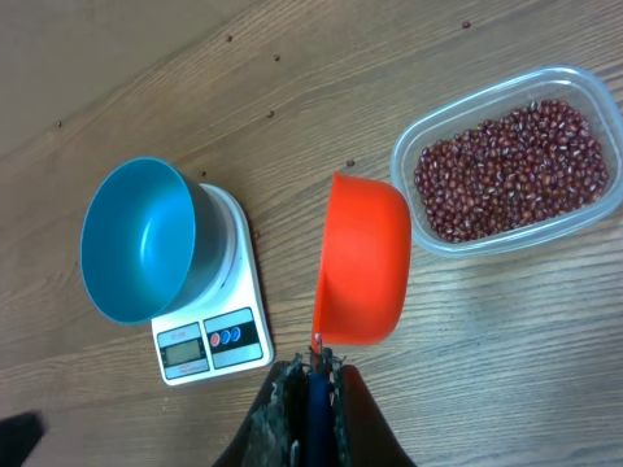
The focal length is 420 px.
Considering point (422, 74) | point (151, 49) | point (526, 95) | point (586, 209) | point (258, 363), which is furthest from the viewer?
point (151, 49)

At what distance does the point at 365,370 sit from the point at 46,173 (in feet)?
2.020

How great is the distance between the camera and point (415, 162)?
1.151 feet

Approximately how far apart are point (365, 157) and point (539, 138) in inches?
6.51

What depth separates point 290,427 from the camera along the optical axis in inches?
2.67

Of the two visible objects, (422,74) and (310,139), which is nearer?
(422,74)

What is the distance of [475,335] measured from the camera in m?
0.354

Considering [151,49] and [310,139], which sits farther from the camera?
[151,49]

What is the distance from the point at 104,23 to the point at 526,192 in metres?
0.528

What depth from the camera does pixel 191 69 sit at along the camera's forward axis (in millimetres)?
570

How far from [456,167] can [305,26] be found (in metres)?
0.269

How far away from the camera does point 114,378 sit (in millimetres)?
557

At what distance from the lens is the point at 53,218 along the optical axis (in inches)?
26.46

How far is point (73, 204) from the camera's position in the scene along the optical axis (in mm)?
654

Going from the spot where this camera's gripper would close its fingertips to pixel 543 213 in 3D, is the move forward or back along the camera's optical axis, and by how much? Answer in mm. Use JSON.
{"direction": "forward", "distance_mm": 208}

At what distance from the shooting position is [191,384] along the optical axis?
49.5 cm

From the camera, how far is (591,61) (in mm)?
339

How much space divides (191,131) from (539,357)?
467 mm

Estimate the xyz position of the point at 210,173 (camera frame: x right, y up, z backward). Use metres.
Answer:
(-0.123, 0.075, -0.527)

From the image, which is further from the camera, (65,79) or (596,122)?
(65,79)

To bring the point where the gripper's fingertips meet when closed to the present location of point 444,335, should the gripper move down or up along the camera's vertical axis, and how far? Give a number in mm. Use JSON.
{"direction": "down", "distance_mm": 55}

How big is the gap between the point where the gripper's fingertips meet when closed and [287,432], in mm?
31

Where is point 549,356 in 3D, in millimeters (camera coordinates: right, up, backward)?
(189, -97, -325)

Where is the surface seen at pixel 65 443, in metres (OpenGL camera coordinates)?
(-0.335, -0.286, -0.586)

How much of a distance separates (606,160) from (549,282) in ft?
0.340

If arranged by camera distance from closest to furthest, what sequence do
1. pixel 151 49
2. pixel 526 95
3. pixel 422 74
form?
pixel 526 95 < pixel 422 74 < pixel 151 49

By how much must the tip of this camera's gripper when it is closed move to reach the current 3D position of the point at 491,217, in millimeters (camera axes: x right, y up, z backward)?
(136, 47, -227)
